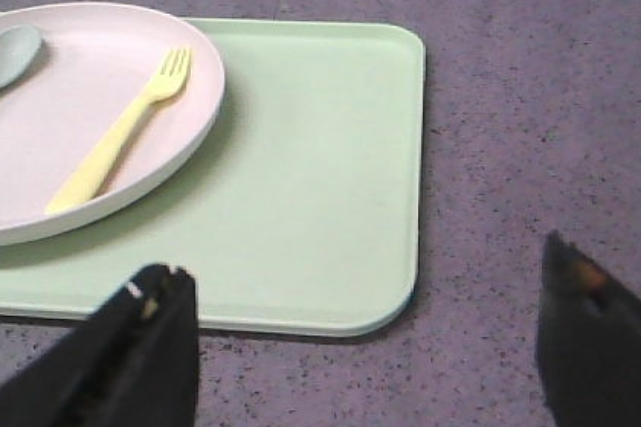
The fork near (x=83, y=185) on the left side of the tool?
yes
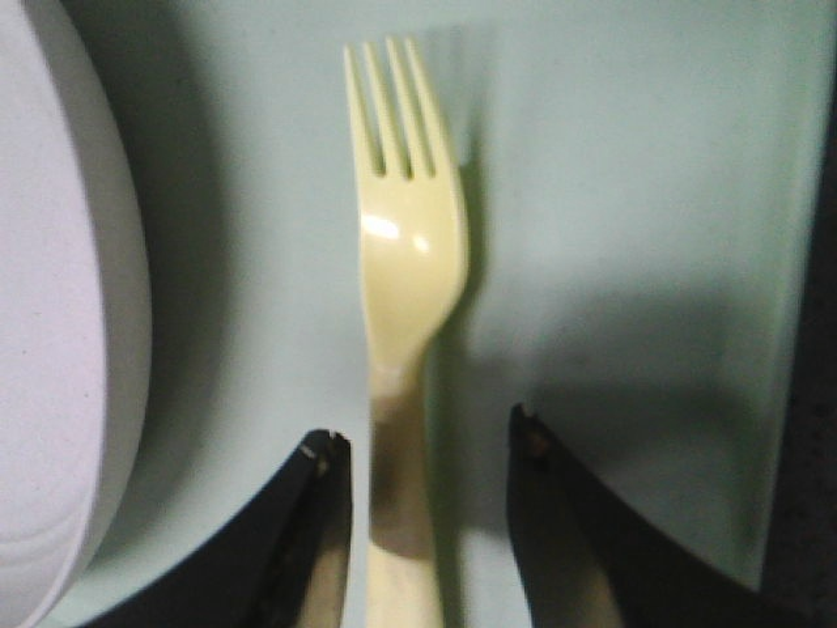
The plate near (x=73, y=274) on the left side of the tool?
yes
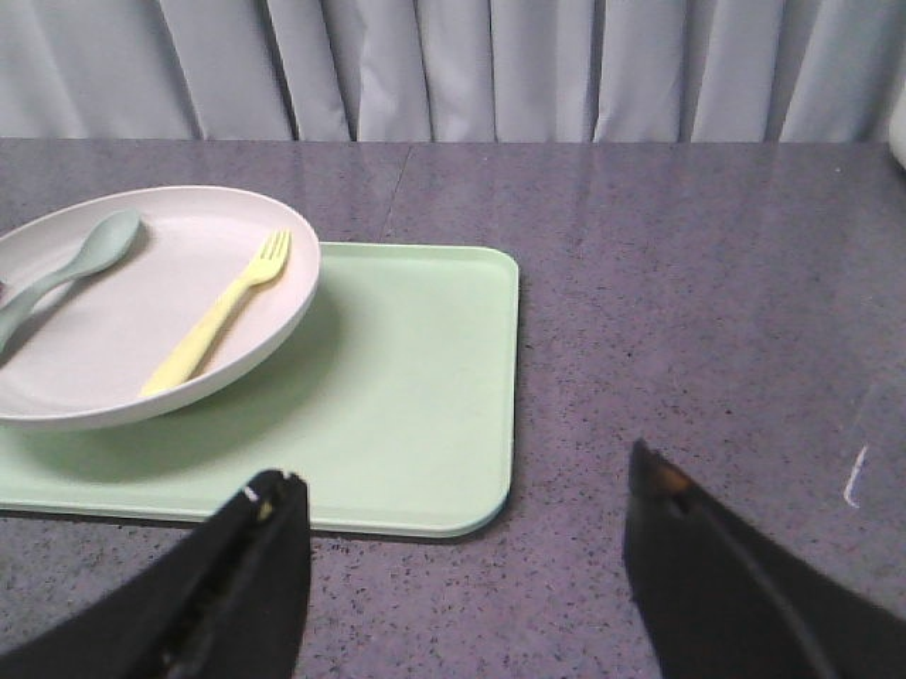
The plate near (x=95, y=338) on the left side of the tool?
yes
